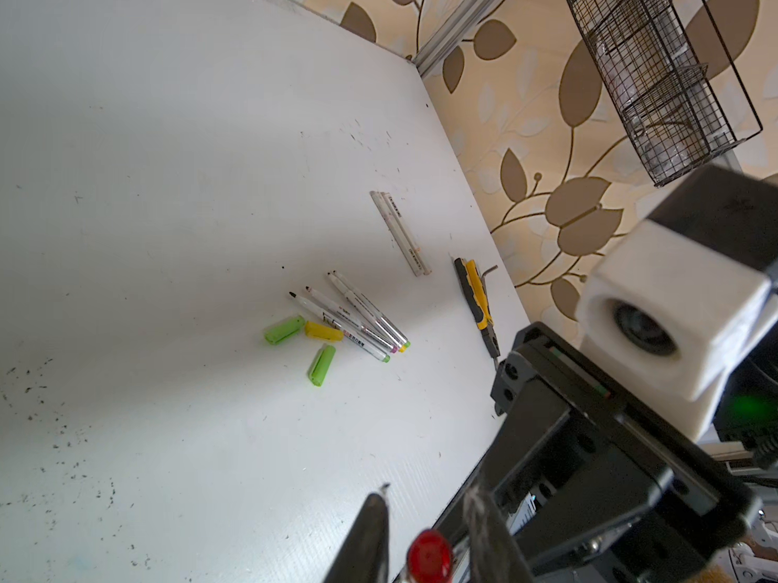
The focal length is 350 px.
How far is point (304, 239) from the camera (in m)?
0.403
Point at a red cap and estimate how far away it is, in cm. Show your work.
Position in the image: (429, 553)
Edges: (411, 576), (450, 576)
Span in pixels = 450 - 411 = 39 px
Real span ≈ 1.1 cm
Depth = focal length · real span / span in pixels = 350 · 1.1 / 39 = 9.9 cm
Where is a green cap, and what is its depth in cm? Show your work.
Position in the image: (321, 363)
Edges: (313, 384), (328, 344)
Span in pixels = √((328 - 313)² + (384 - 344)²) = 43 px
Real span ≈ 4.3 cm
Depth = focal length · real span / span in pixels = 350 · 4.3 / 43 = 35.0 cm
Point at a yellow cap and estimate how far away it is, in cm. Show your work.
Position in the image: (318, 331)
Edges: (304, 327), (342, 338)
Span in pixels = √((342 - 304)² + (338 - 327)²) = 40 px
Real span ≈ 4.1 cm
Depth = focal length · real span / span in pixels = 350 · 4.1 / 40 = 35.9 cm
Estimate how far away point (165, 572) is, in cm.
23.0
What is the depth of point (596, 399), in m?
0.141
